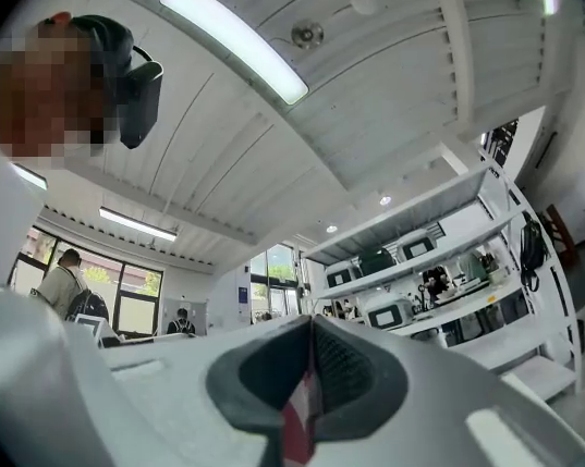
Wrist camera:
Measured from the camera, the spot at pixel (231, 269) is 398.0 centimeters away.
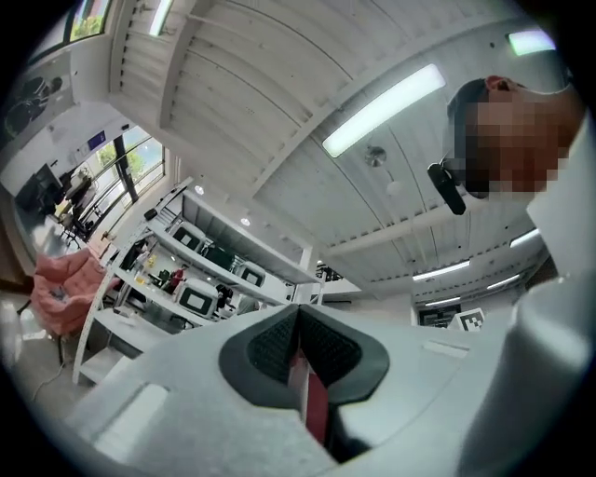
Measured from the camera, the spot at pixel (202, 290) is 97.0 centimeters away.
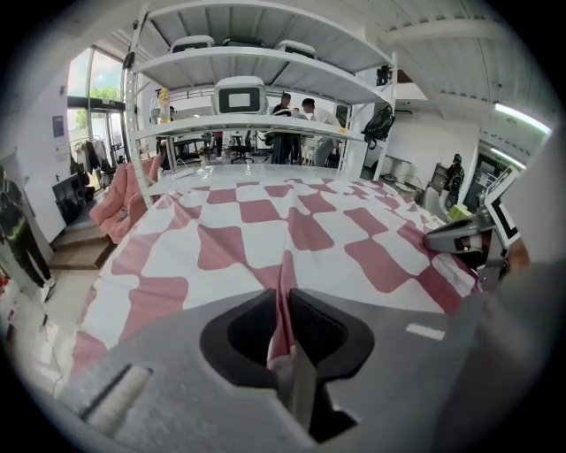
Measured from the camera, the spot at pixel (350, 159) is 152.3 centimeters away.
